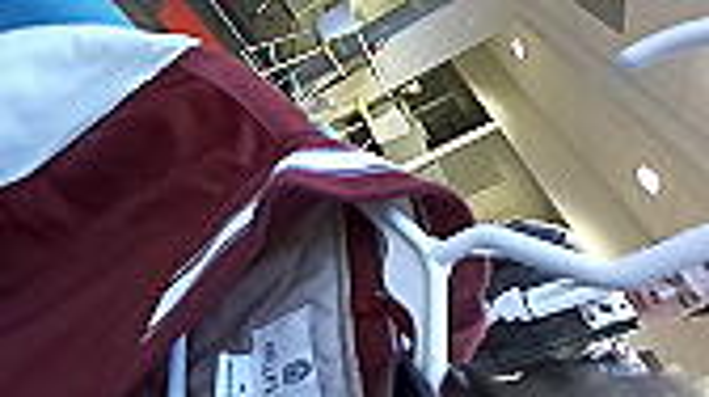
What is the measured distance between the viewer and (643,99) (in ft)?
8.736

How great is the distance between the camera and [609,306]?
2.660 feet
